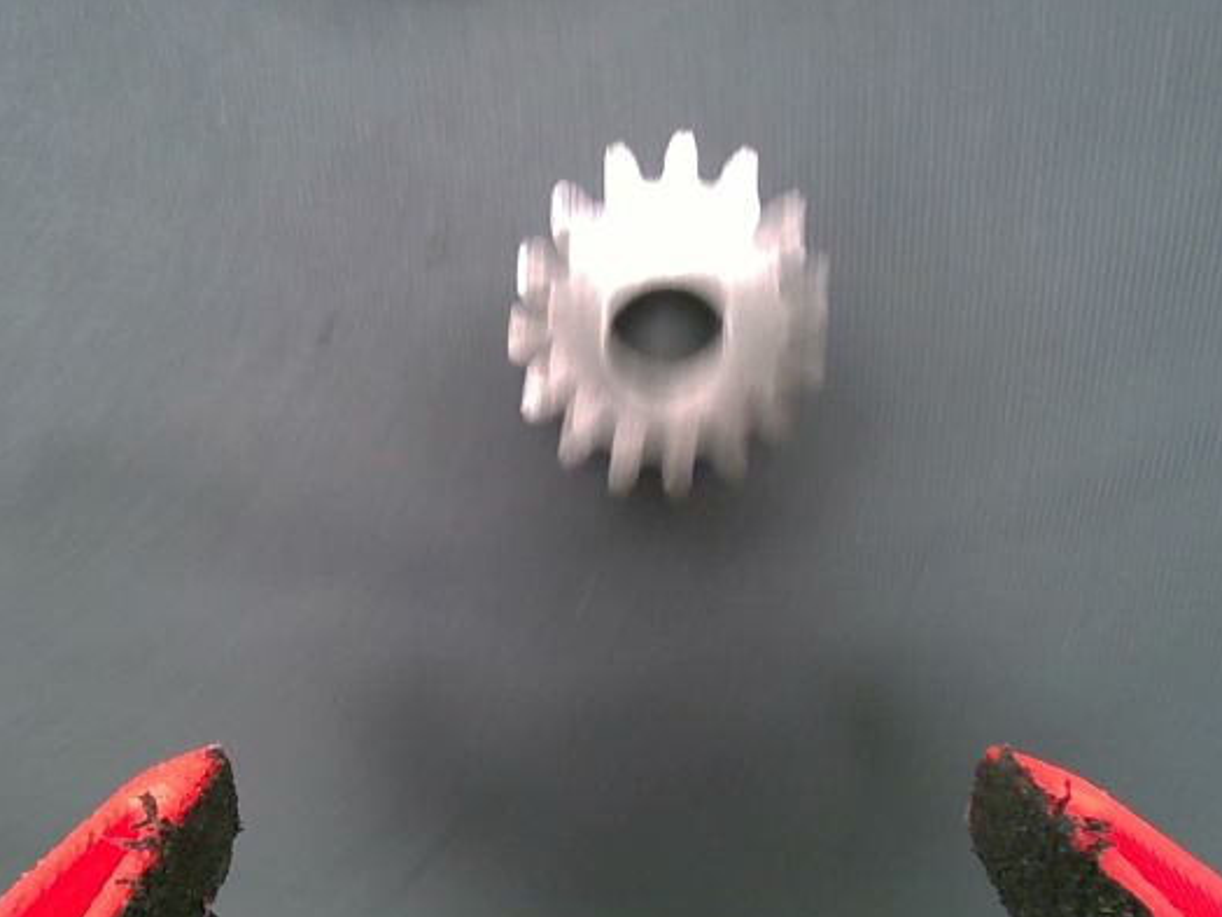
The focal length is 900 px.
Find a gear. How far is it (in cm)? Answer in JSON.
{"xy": [668, 236], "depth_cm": 11.6}
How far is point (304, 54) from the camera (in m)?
0.129
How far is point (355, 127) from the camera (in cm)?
13.2
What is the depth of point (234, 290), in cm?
14.3
